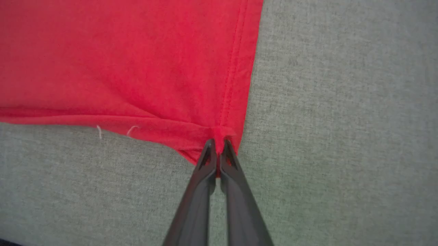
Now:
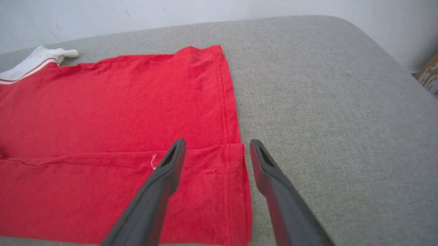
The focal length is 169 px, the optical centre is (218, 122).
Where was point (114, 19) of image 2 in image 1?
out of view
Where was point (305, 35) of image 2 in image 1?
out of view
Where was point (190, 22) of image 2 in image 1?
out of view
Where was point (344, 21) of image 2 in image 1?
out of view
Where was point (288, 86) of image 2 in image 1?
[366, 10]
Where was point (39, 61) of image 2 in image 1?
out of view
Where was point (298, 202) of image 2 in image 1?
on the gripper
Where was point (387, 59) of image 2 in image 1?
out of view
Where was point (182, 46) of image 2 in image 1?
out of view
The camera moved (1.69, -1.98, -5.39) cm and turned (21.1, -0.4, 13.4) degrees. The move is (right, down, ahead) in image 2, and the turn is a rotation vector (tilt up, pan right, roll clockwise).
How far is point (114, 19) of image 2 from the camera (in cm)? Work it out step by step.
Match in image 1: out of view, so can't triangulate
Estimated depth ≈ 48.6 cm
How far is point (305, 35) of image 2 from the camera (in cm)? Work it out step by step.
Match in image 1: out of view, so can't triangulate
Estimated depth ≈ 30.0 cm
